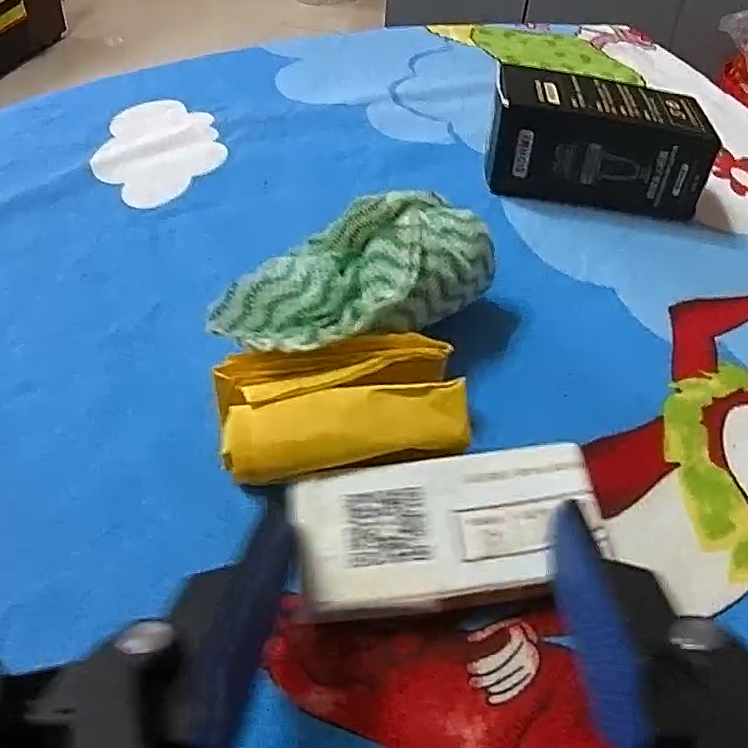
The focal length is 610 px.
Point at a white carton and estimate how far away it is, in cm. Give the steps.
Position in the image: (447, 530)
Edges: (434, 458), (458, 604)
Apparent size = sqrt((458 - 434)^2 + (604 - 458)^2) = 148 px
Real size: about 3.2 cm
Depth = focal length * real size / apparent size = 610 * 3.2 / 148 = 13.2 cm
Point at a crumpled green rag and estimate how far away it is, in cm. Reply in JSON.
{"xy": [367, 272], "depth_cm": 14.7}
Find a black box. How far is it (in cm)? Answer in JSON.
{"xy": [601, 142], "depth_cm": 20.2}
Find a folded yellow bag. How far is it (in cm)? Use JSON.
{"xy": [342, 416], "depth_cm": 12.9}
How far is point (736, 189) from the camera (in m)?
0.249
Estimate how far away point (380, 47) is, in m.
0.304
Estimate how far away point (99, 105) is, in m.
0.255
